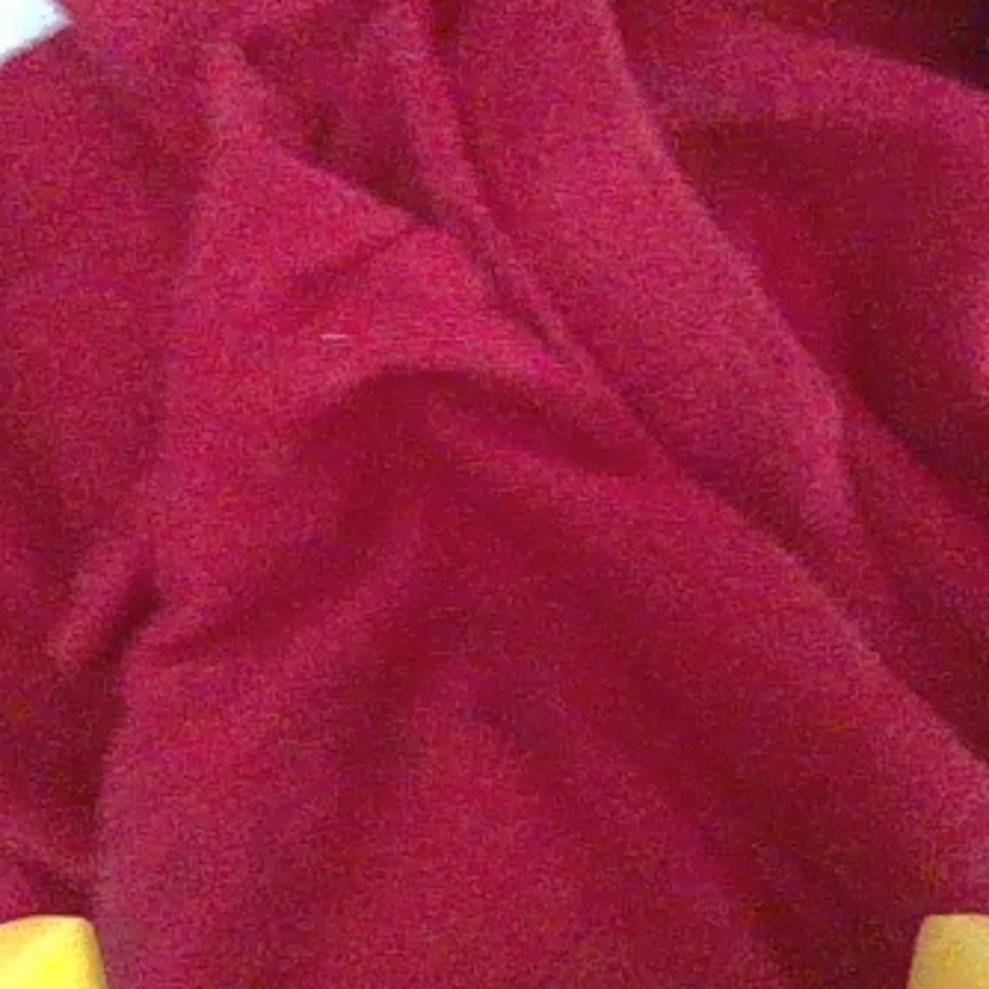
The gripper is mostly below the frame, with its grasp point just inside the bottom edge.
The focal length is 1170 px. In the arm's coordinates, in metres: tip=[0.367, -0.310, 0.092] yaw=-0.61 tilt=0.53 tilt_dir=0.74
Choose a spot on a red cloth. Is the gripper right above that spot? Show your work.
Red cloth: pixel (611, 430)
Where the gripper would land: (482, 919)
Error right in the picture ~ 0.014 m
Error up in the picture ~ 0.048 m
Picture right, in the arm's axes = (cos(yaw), sin(yaw)) = (cos(-0.61), sin(-0.61)) = (0.820, -0.573)
Picture up, in the arm's axes = (-sin(yaw), cos(yaw)) = (0.573, 0.820)
Move = error right * picture right + error up * picture up = 0.014 * (0.820, -0.573) + 0.048 * (0.573, 0.820) = (0.039, 0.031) m
New position = tip + move = (0.367, -0.310) + (0.039, 0.031) = (0.406, -0.279) m
Length of the move = sqrt(0.039**2 + 0.031**2) = 0.050 m
Lined up (within 0.02 m)? 0.050 >= 0.02, so no
